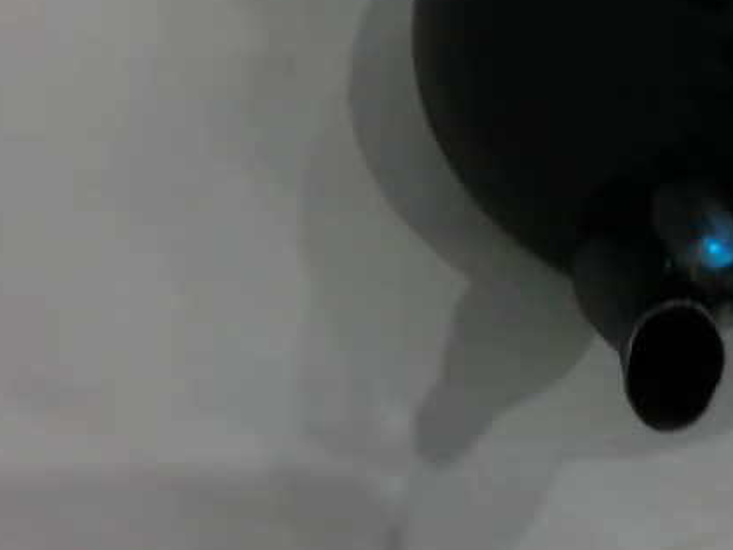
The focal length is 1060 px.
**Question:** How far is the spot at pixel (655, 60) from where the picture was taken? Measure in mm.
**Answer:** 173 millimeters

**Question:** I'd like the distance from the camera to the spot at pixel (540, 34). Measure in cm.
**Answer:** 18.5 centimeters

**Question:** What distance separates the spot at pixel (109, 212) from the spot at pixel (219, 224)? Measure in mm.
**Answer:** 26 millimeters

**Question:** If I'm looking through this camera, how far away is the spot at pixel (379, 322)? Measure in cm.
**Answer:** 23.7 centimeters

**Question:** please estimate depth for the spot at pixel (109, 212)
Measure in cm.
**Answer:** 25.0 centimeters

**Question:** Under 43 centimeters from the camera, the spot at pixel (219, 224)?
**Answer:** Yes

